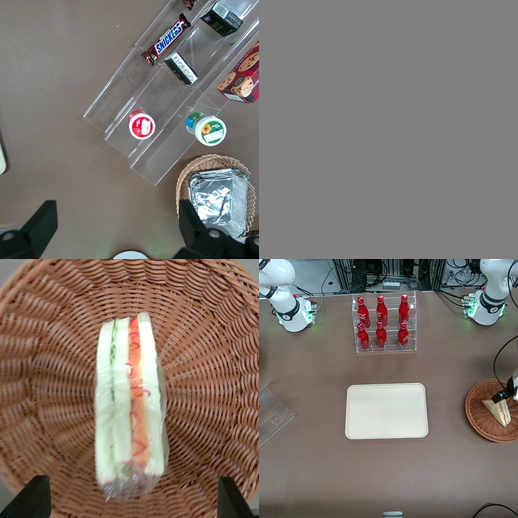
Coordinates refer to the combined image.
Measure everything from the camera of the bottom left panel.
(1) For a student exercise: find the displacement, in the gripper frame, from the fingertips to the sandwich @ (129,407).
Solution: Left 0.8 cm, then up 3.1 cm, then forward 5.0 cm
